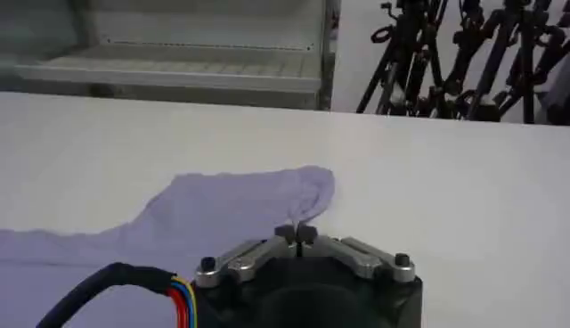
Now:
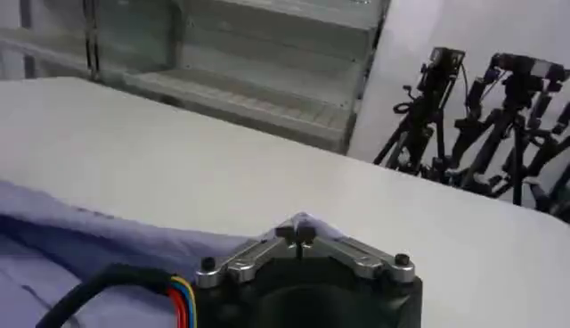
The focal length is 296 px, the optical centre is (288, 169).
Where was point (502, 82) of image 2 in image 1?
out of view
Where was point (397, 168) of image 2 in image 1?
[389, 111]
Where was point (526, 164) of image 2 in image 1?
[533, 71]
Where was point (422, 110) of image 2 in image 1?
[410, 31]
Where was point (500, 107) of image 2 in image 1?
[501, 6]
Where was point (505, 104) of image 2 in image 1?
[506, 2]
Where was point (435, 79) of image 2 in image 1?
out of view
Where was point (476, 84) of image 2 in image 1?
out of view
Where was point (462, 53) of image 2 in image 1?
out of view
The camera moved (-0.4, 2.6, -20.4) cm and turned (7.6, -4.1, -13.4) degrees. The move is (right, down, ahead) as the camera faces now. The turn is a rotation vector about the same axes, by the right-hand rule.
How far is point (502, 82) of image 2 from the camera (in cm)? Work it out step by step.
Same point in image 1: out of view, so can't triangulate
Depth ~ 101.9 cm
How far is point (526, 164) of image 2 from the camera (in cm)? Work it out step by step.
Same point in image 1: (533, 71)
Lens distortion: small
Without the rotation = (533, 71) rotated by (-7.6, 4.1, 13.4) degrees = (577, 171)
Disparity in x = 577 - 526 = 51 px
Pixels from centre = 577 - 288 = 289 px
Depth = (focal length * move right - pixels from centre * move ahead) / disparity = (296 * (-0.4) - 289 * (-20.4)) / 51 = (-118.4 - (-5895.6)) / 51 = 5777.2 / 51 = 113.3 cm
